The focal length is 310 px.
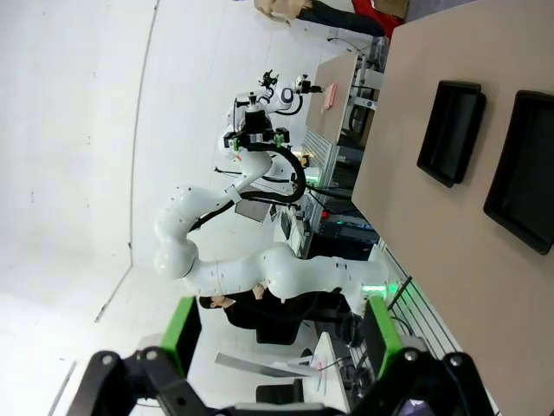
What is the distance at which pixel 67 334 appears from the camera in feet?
8.930

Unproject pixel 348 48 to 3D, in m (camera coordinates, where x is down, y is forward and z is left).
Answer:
(-1.934, 3.150, -0.824)

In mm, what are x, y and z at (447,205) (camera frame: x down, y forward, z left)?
(-19, 514, -316)

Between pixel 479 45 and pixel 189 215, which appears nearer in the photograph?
pixel 479 45

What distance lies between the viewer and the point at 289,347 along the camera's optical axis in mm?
3211

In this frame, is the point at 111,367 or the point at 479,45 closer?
the point at 111,367

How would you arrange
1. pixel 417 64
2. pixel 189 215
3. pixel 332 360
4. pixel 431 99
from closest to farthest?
pixel 431 99
pixel 417 64
pixel 189 215
pixel 332 360

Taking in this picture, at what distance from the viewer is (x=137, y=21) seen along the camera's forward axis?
8.952 feet

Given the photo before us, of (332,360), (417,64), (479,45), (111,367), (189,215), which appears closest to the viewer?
(111,367)

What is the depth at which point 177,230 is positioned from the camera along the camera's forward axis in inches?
33.96

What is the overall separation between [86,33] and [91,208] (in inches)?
87.19

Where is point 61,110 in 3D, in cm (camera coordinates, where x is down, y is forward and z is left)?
(-129.8, 300.4, 265.5)

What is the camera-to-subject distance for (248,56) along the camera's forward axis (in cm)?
308.6

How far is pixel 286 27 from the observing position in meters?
3.005

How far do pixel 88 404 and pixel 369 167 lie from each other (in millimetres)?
931

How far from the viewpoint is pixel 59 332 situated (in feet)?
8.885

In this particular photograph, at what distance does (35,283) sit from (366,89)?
4.423 m

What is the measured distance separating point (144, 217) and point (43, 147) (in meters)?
1.708

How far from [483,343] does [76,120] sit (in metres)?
4.086

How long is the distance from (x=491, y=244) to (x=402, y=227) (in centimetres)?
28.3

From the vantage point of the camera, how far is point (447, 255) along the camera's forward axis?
495 mm

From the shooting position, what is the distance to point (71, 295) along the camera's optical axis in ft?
10.554

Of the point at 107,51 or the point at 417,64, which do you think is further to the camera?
the point at 107,51
